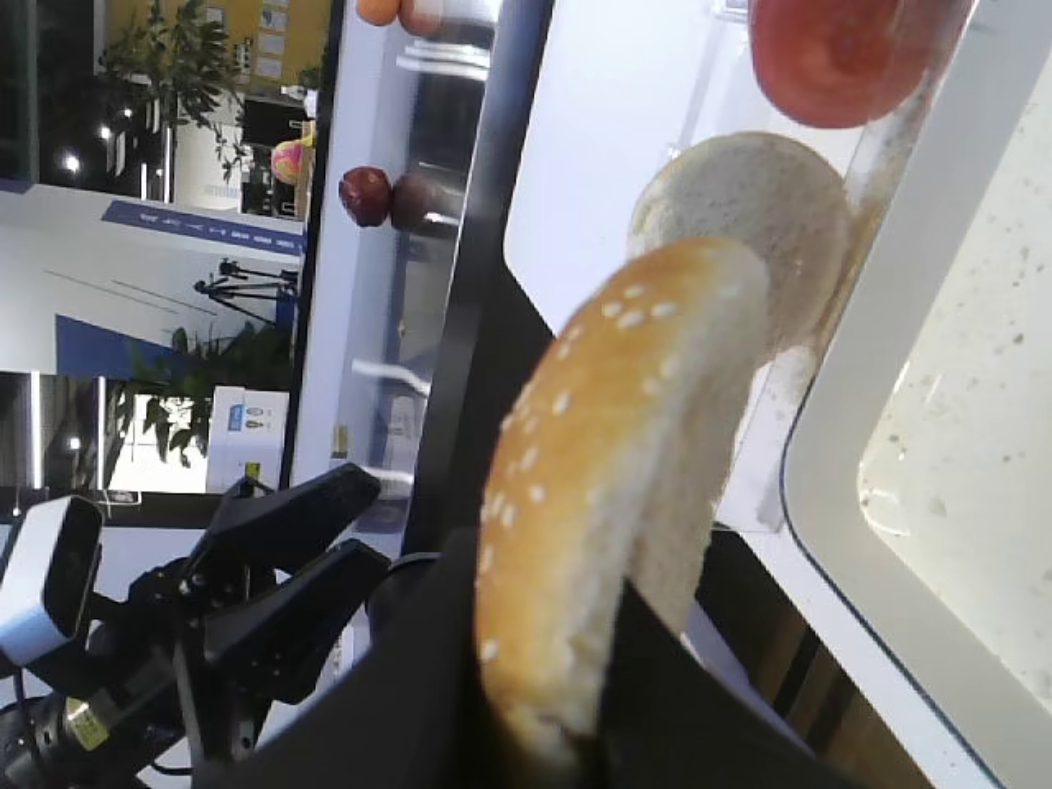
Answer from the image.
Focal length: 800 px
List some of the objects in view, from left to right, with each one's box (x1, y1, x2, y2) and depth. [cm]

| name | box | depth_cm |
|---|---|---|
| green potted plant | [100, 0, 250, 181] | 465.9 |
| green potted plant | [115, 322, 291, 467] | 396.6 |
| dark red apple | [339, 166, 391, 227] | 110.9 |
| red tomato | [750, 0, 957, 128] | 26.0 |
| white plastic tray | [782, 2, 1052, 787] | 25.6 |

